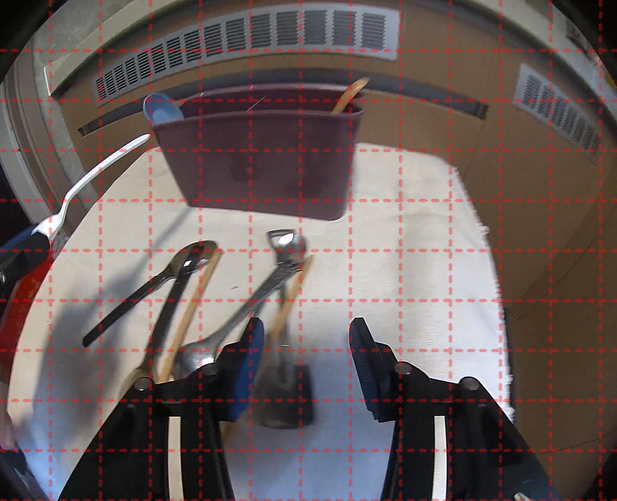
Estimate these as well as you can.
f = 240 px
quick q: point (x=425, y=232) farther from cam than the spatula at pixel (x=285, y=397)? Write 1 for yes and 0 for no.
1

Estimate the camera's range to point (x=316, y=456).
Approx. 9.5 cm.

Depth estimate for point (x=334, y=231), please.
Approx. 19.3 cm.

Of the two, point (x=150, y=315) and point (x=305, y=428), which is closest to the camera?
Point (x=305, y=428).

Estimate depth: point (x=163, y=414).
Approx. 6.1 cm.

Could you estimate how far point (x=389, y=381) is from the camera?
Approx. 7.4 cm.

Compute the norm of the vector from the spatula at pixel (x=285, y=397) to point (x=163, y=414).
Approx. 7.2 cm.

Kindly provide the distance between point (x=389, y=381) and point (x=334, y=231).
Approx. 13.6 cm.

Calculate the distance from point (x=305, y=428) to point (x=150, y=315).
Approx. 13.3 cm.

